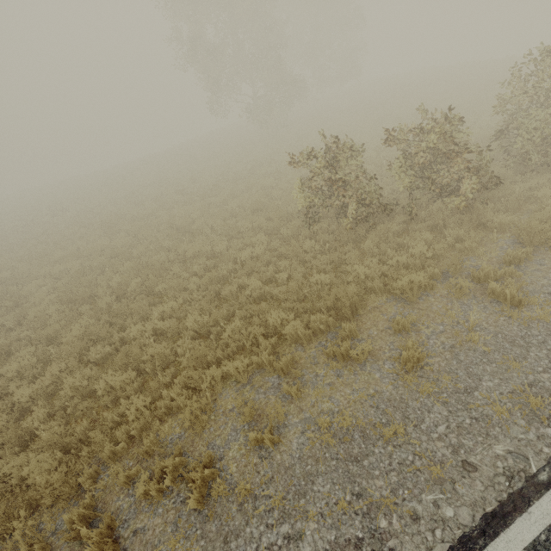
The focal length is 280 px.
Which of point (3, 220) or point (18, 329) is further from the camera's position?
point (3, 220)

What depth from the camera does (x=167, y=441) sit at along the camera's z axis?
4.88 meters

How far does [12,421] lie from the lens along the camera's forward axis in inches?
238

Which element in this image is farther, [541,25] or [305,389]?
[541,25]

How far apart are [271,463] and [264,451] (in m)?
0.21

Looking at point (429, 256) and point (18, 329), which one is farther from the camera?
point (18, 329)

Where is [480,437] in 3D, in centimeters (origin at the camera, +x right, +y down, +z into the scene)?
(278, 220, 373)

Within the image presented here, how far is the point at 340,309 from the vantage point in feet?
19.9

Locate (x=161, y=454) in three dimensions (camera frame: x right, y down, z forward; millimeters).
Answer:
(-1949, 3052, 4707)

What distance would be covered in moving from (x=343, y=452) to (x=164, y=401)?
3450 mm

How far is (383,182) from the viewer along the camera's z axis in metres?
11.4

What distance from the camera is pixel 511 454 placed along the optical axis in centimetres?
350

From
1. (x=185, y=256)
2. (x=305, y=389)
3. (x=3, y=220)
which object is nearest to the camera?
(x=305, y=389)

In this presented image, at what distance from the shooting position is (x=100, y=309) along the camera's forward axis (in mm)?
9234

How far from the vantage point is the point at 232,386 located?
550 centimetres

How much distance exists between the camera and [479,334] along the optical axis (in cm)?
493

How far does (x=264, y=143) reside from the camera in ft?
81.4

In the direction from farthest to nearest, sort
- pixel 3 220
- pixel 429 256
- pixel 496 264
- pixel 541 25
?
pixel 541 25 > pixel 3 220 > pixel 429 256 > pixel 496 264

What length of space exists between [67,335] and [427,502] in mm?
8666

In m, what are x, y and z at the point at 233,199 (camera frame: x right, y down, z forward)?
(-2.18, -3.98, 14.40)
